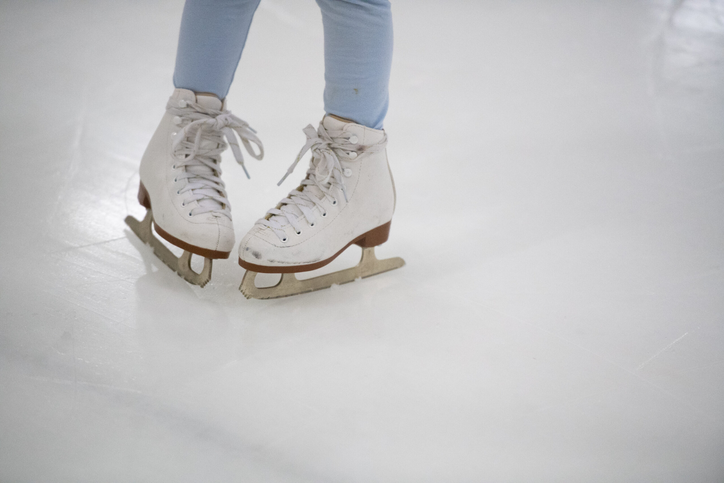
**Question:** Determine the length of the skate blade @ (321, 280).
**Answer:** 21.9 centimetres

**Question:** How long is the white figure skate boot @ (190, 182) at its longest point?
**Answer:** 24.2 centimetres

